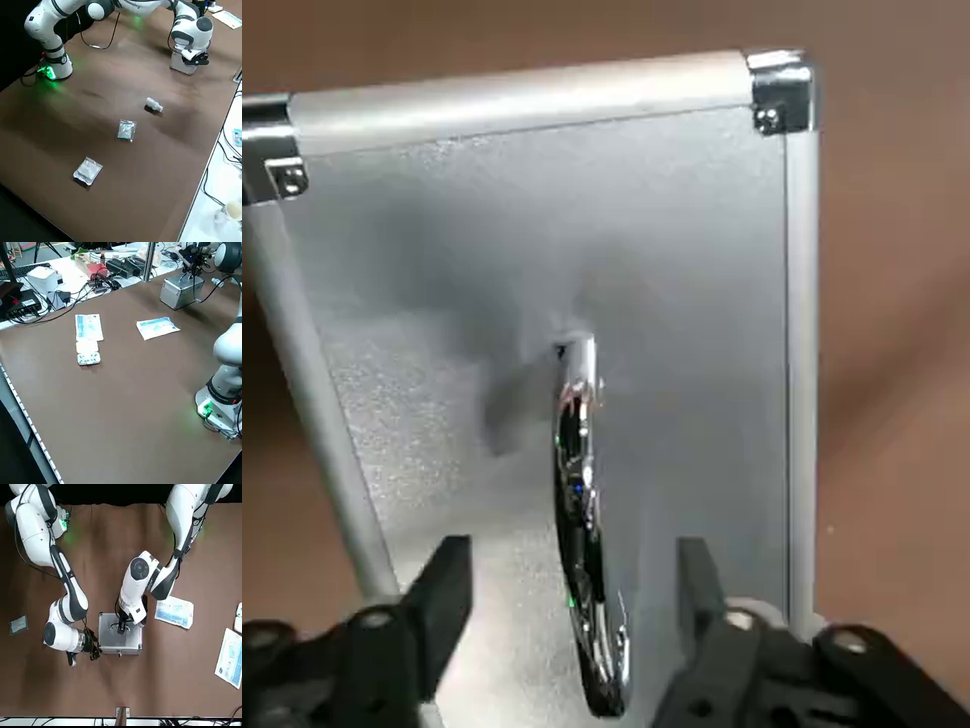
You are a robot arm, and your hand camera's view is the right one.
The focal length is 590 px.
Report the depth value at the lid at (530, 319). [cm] 16 centimeters
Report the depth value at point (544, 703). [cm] 20 centimeters
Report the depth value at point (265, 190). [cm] 14 centimeters
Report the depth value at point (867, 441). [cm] 40 centimeters
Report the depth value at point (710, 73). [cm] 15 centimeters
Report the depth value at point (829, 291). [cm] 35 centimeters
